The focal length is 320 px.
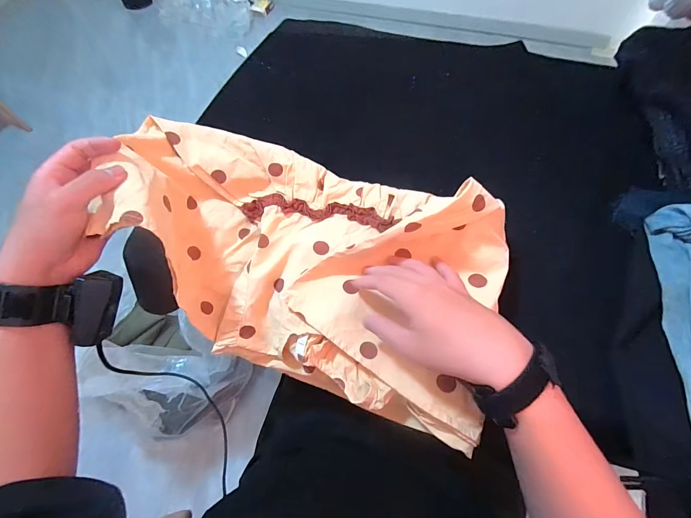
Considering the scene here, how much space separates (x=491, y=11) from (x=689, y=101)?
1.683m

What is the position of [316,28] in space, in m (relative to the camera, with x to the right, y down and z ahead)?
(-0.061, -0.475, 0.652)

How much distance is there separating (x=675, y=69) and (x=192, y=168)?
653 mm

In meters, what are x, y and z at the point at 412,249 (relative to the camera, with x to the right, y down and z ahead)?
(0.080, -0.011, 0.374)

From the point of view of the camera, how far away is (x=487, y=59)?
63.2cm

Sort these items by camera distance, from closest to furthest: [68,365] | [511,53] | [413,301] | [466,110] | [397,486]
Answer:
[413,301]
[68,365]
[397,486]
[511,53]
[466,110]

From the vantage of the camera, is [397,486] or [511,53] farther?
[511,53]

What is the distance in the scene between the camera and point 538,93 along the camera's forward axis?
60.4 cm

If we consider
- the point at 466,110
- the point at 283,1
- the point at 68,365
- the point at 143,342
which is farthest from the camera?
the point at 283,1

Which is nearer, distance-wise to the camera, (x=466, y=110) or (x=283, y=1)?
(x=466, y=110)

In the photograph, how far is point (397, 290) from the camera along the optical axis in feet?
0.947

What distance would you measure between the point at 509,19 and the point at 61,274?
2.024 meters

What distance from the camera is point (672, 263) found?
336mm

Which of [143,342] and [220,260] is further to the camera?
[143,342]

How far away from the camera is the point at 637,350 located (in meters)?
0.342

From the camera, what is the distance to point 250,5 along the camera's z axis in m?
1.994

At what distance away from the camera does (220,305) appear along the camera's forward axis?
0.423 meters

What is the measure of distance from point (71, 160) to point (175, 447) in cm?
93.0

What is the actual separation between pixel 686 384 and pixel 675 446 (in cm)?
5.7

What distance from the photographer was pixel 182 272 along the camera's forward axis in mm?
397

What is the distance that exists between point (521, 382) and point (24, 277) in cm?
41.6

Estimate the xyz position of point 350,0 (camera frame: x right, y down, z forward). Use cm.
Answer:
(3.5, -174.5, 213.5)

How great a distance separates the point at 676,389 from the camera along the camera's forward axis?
0.303 metres
